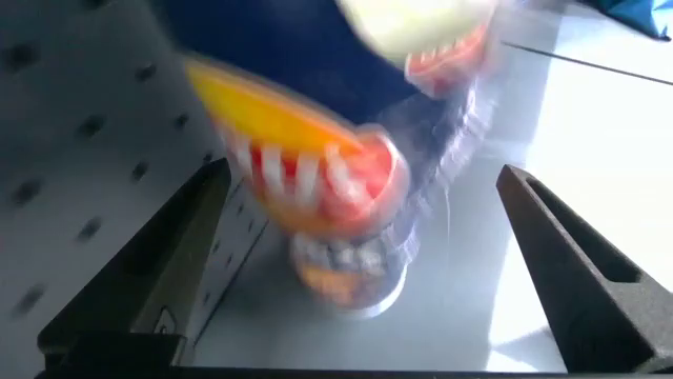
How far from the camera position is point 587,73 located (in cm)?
31.2

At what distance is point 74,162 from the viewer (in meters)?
0.096

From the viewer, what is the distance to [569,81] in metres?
0.307

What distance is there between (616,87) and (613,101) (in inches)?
0.75

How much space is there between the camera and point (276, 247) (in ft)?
0.748

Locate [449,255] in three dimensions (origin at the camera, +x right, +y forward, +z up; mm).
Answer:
(74, 225, -40)

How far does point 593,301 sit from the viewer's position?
0.261 feet

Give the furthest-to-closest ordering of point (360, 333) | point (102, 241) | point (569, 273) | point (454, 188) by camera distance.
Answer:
point (454, 188) → point (360, 333) → point (102, 241) → point (569, 273)

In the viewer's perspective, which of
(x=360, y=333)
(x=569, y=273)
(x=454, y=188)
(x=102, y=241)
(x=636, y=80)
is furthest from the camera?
(x=636, y=80)

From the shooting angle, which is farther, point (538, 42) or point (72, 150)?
point (538, 42)

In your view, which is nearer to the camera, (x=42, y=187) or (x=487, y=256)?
(x=42, y=187)

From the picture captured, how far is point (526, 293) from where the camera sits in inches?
8.36

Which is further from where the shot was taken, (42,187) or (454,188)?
(454,188)

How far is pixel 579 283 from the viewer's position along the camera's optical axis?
8.4 cm

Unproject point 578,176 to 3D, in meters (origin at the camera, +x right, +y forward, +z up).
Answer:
(0.180, 0.255, 0.013)

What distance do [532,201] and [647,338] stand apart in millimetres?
45

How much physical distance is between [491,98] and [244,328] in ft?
0.873

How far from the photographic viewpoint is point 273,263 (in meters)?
0.222

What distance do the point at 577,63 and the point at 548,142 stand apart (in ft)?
0.363

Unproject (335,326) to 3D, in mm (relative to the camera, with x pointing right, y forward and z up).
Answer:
(0, 203, -79)

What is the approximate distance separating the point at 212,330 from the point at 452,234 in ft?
0.536

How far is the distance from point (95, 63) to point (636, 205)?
31.8 centimetres

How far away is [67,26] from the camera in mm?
83
